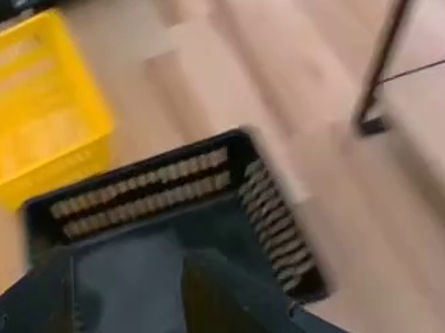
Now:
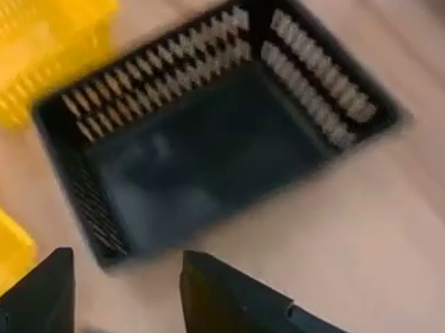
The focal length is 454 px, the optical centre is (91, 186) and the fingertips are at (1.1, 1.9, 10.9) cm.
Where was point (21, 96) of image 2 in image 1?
[20, 190]
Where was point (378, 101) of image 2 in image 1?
[313, 258]
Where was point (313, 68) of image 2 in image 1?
[269, 212]
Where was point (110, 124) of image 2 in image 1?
[89, 229]
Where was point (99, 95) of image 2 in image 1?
[88, 202]
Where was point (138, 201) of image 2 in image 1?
[106, 301]
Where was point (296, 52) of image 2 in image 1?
[259, 193]
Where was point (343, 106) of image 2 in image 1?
[288, 252]
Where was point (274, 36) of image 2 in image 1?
[244, 174]
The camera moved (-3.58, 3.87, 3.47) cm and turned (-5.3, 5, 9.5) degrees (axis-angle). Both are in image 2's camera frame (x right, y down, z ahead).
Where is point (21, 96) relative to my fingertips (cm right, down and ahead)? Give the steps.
Match in image 1: (20, 190)
Lens distortion: small
With the camera's turn undone = (20, 190) rotated by (5.3, -5, -9.5) degrees = (-23, 163)
Disparity in y = 163 - 96 = 67 px
Pixels from centre = 163 - 186 = -23 px
Depth = (focal length * move down - pixels from centre * move ahead) / disparity = (454 * 3.87 - (-23) * 3.47) / 67 = (1756.98 - (-79.81)) / 67 = 1836.79 / 67 = 27.4 cm
Right of the camera = (x - centre x) * depth / focal length = (21 - 91) * 27.4 / 454 = -4.2 cm
Down from the camera = (y - centre y) * depth / focal length = (96 - 186) * 27.4 / 454 = -5.4 cm
Offset = (right, down, depth) - fingertips = (-4.2, -5.4, 27.4) - (1.1, 1.9, 10.9) = (-5.3, -7.3, 16.5) cm
Is that point where the fingertips would close? no
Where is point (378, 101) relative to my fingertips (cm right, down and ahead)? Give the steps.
Match in image 1: (313, 258)
Lens distortion: small
With the camera's turn undone = (313, 258) rotated by (5.3, -5, -9.5) degrees = (270, 181)
Disparity in x = 270 - 378 = -108 px
Pixels from centre = 270 - 91 = 179 px
Depth = (focal length * move right - pixels from centre * move ahead) / disparity = (454 * (-3.58) - 179 * 3.47) / (-108) = (-1625.32 - 621.13) / (-108) = -2246.45 / (-108) = 20.8 cm
Right of the camera: about 13.3 cm
Down from the camera: about -4.0 cm
Offset = (right, down, depth) - fingertips = (13.3, -4.0, 20.8) - (1.1, 1.9, 10.9) = (12.2, -5.9, 9.9) cm
Is that point where the fingertips would close? no
